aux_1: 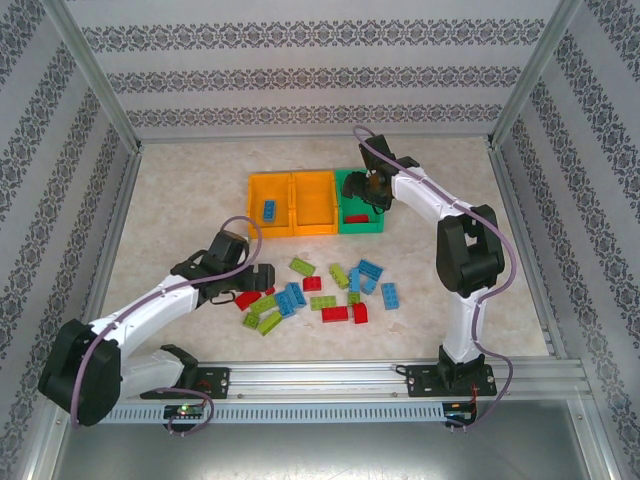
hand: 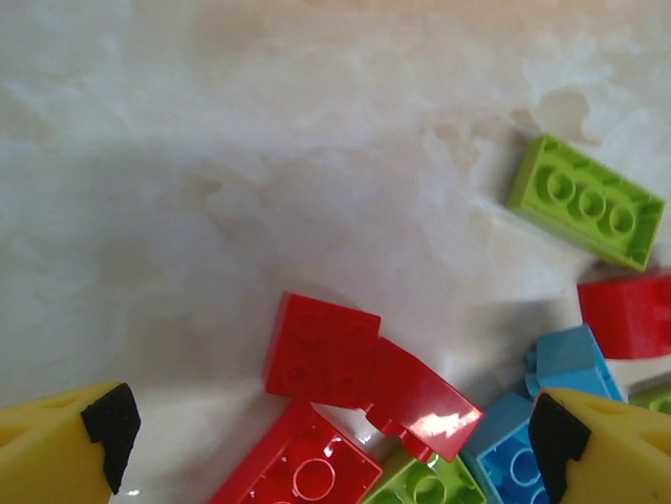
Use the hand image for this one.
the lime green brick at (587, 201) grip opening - 3.2 cm.
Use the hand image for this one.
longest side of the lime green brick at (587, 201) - 6.5 cm.
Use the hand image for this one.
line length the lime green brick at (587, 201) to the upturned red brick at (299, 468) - 15.3 cm.
